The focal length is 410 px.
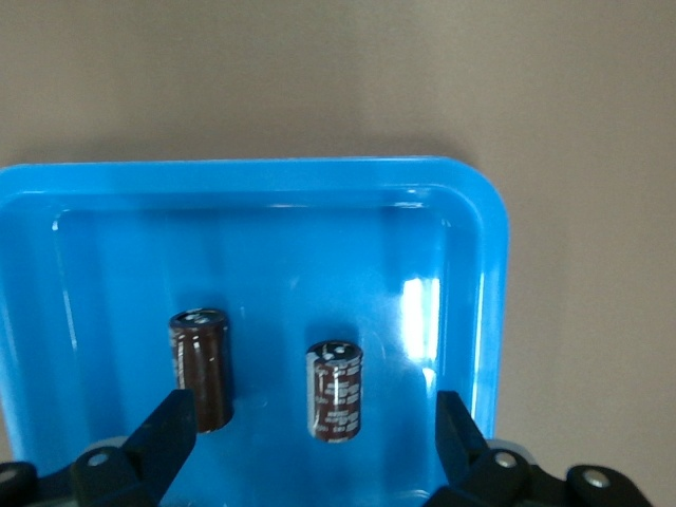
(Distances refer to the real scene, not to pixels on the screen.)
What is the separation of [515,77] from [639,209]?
9.4 cm

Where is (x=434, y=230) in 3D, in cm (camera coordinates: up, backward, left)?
(1.4, -21.6, -4.9)

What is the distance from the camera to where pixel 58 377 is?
236mm

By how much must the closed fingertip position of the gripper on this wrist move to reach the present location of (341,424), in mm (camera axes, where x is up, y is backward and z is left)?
(-24, -48, -10)

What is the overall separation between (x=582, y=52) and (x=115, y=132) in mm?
241

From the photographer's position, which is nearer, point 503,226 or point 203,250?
point 503,226

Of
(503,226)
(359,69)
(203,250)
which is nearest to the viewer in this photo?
(503,226)

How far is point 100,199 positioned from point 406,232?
0.509ft

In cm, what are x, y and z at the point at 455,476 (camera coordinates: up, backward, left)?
(-6.4, -11.9, -3.4)

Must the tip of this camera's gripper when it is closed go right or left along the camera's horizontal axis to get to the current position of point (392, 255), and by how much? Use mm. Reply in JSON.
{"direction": "right", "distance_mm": 38}

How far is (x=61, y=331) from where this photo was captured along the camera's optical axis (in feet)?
0.774

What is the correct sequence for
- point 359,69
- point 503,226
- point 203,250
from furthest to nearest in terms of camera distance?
point 203,250, point 359,69, point 503,226

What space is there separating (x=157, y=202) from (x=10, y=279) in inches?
3.47

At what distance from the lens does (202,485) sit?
0.261m

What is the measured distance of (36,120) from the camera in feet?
0.721

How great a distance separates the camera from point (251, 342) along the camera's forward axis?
0.779 ft

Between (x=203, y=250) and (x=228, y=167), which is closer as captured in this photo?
(x=228, y=167)

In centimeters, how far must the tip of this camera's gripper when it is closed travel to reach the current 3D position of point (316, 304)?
7.5

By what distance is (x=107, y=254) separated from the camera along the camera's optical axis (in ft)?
0.754

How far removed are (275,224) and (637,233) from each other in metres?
0.191

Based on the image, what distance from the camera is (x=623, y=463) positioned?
241 mm

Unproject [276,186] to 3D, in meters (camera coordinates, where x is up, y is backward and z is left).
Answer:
(0.033, -0.187, 0.030)

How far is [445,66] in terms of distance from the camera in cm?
20.1

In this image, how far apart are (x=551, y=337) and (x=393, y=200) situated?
0.119 meters

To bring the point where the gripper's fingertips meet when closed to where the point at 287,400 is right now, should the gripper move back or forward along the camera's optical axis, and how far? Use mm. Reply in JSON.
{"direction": "forward", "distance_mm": 80}

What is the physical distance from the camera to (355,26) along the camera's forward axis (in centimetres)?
20.0
